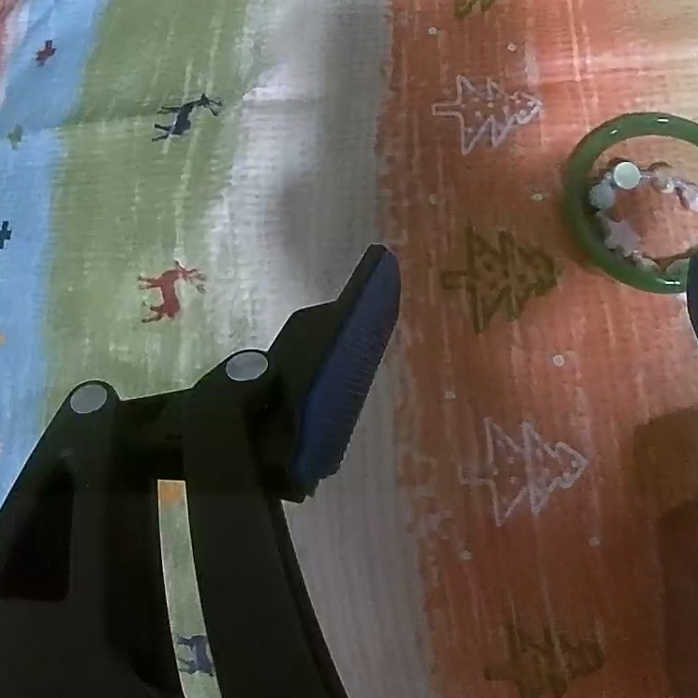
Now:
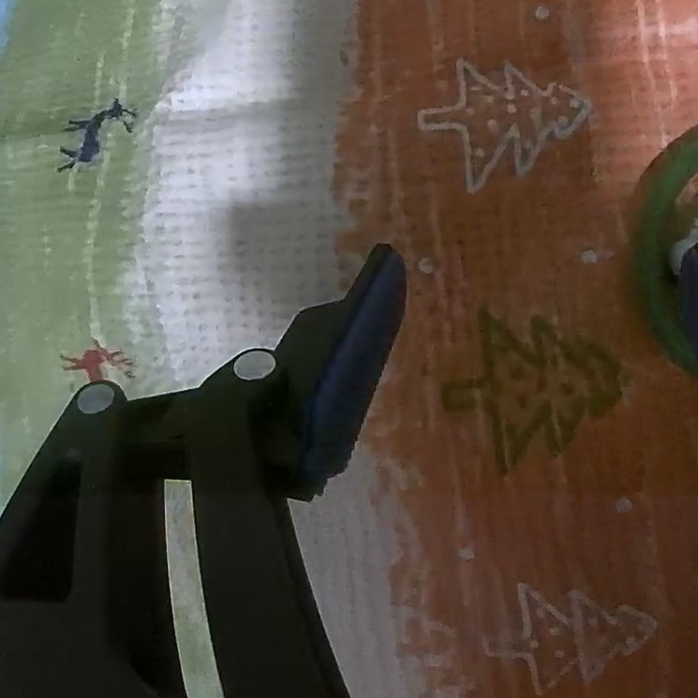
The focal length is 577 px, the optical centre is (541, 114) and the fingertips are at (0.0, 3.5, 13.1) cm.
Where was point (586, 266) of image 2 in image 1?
[535, 201]
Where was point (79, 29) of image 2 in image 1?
[169, 42]
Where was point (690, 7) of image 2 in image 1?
[606, 45]
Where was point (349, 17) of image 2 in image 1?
[386, 45]
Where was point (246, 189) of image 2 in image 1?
[313, 150]
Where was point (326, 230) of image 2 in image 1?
[369, 174]
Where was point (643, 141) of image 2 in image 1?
[574, 128]
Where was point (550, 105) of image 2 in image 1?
[515, 104]
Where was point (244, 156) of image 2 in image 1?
[312, 129]
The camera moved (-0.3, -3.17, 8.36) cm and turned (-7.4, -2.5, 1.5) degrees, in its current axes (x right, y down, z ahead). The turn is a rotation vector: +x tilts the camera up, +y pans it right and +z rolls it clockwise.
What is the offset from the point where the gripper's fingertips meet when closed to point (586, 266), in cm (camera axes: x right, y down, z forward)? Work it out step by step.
Match in image 1: (535, 201)
Lens distortion: small
With the camera's turn undone = (535, 201) rotated by (7.4, 2.5, -1.5) degrees = (561, 126)
Shift in y = 126 - 266 = -140 px
Pixels from centre = 126 - 114 = 12 px
Depth = (focal length · move down - pixels from centre · move ahead) / shift = (577 · (-3.17) - 12 · 8.36) / (-140) = (-1829.09 - 100.32) / (-140) = -1929.41 / (-140) = 13.8 cm
Right of the camera = (x - centre x) · depth / focal length = (586 - 541) · 13.8 / 577 = 1.1 cm
Down from the camera = (y - centre y) · depth / focal length = (266 - 114) · 13.8 / 577 = 3.6 cm
Offset = (right, down, depth) - fingertips = (1.1, 3.6, 13.8) - (0.0, 3.5, 13.1) = (1.1, 0.1, 0.7) cm
Between the fingers? maybe
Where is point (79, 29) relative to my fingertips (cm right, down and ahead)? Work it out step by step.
Match in image 1: (169, 42)
Lens distortion: too large to triangulate
Depth ≈ 16.5 cm
Right of the camera ≈ -17.6 cm
Down from the camera ≈ -3.2 cm
Offset = (right, down, depth) - fingertips = (-17.6, -3.2, 16.5) - (0.0, 3.5, 13.1) = (-17.6, -6.7, 3.4) cm
Between the fingers? no
